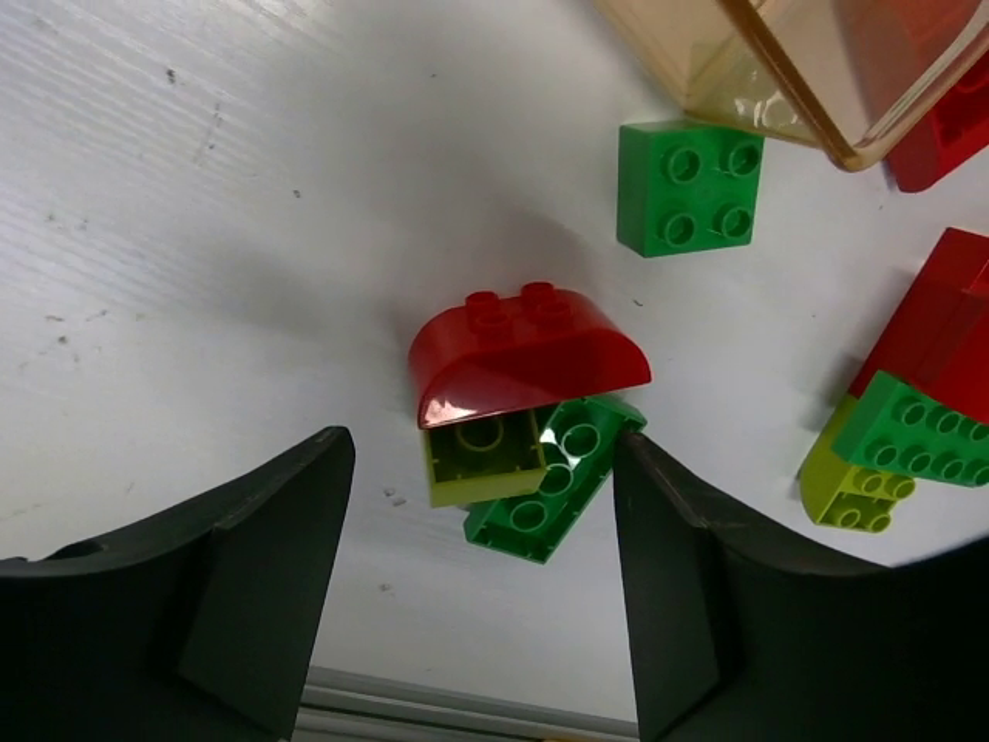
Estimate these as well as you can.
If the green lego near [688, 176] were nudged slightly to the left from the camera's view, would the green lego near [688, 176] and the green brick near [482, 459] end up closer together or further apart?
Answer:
closer together
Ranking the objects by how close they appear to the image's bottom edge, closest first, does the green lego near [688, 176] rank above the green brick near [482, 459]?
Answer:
no
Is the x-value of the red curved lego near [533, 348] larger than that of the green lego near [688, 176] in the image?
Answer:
no
